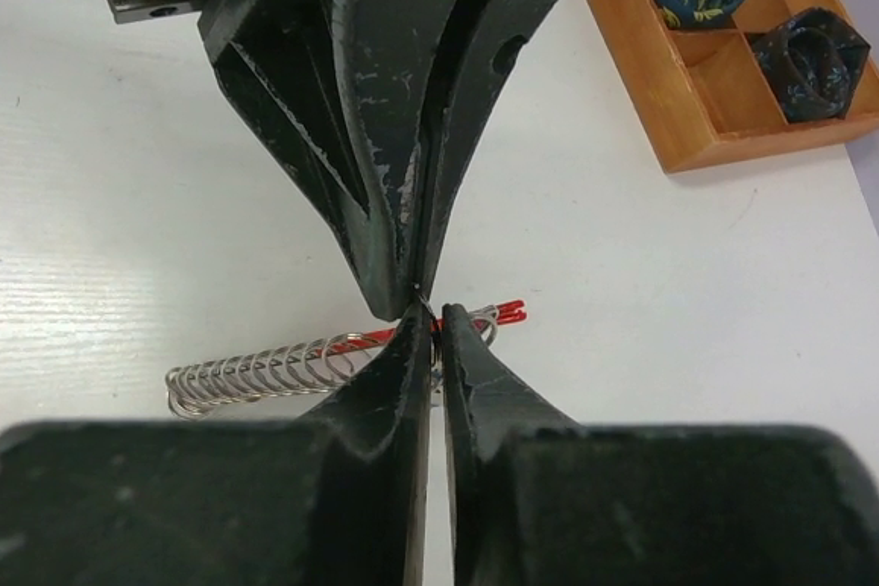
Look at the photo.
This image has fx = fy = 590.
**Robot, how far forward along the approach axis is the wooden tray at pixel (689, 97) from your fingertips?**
250 mm

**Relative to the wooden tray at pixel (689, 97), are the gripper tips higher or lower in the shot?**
lower

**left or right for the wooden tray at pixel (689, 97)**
right

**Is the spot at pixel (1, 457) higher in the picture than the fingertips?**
no

